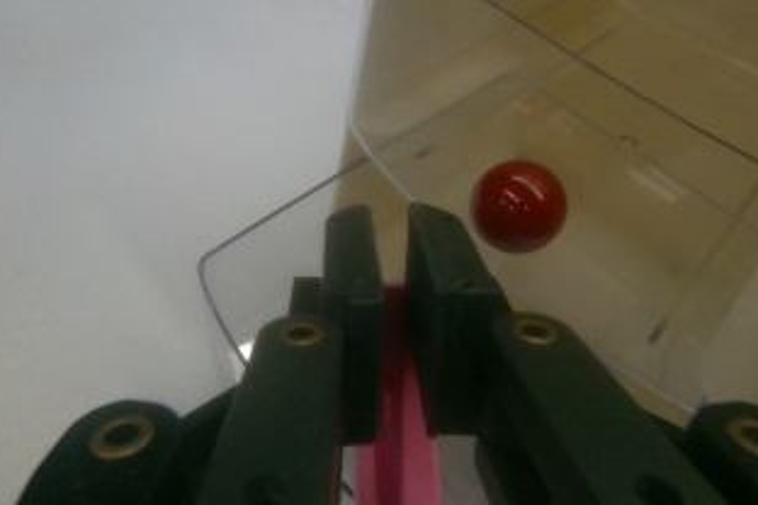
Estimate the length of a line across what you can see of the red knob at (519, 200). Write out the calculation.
Actual span ≈ 1.7 cm
Edge pixels: (519, 161), (519, 253)
Apparent span = 253 - 161 = 92 px
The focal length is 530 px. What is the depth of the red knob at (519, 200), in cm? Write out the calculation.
Distance from the camera = focal length × actual span / apparent span = 530 × 1.7 / 92 = 9.8 cm
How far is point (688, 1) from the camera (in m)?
0.215
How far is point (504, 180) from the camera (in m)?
0.097
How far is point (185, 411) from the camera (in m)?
0.206
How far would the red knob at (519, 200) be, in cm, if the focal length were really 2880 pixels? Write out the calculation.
Distance from the camera = focal length × actual span / apparent span = 2880 × 1.7 / 92 = 53.2 cm
